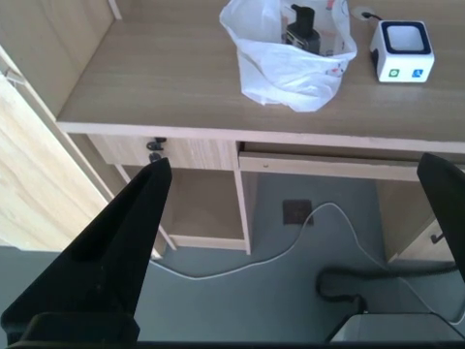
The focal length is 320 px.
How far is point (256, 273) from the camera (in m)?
1.110
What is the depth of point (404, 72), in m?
0.587
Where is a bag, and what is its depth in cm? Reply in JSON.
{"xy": [287, 58], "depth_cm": 50.5}
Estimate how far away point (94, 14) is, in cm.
65.4
